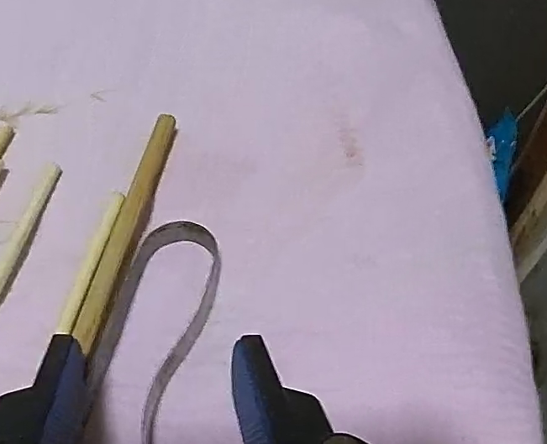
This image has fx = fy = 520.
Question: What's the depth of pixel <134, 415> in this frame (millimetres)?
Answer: Depth: 124 millimetres.

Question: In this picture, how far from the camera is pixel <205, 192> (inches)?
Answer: Looks like 6.9 inches.

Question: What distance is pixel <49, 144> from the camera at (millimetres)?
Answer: I'd estimate 183 millimetres.

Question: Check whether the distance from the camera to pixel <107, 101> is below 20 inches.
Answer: yes

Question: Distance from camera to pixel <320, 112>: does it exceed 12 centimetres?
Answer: yes

